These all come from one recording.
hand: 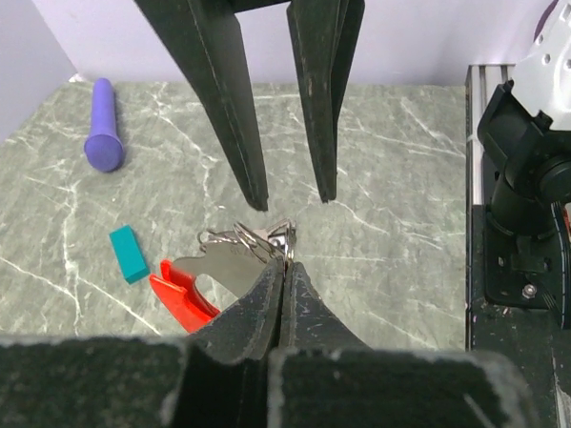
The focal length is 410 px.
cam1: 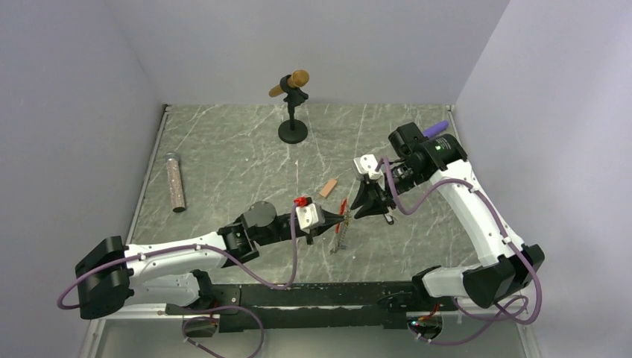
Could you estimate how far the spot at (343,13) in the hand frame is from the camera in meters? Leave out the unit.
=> 0.11
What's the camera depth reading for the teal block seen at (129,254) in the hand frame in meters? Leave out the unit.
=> 0.47
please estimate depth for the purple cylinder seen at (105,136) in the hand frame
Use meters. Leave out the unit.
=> 0.57
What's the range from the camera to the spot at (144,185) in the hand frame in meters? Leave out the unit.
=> 0.56
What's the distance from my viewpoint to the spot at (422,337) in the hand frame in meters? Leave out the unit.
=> 0.36
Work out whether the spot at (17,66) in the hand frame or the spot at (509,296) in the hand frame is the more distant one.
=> spot at (17,66) in the hand frame
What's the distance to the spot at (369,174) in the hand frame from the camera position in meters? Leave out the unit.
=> 0.50
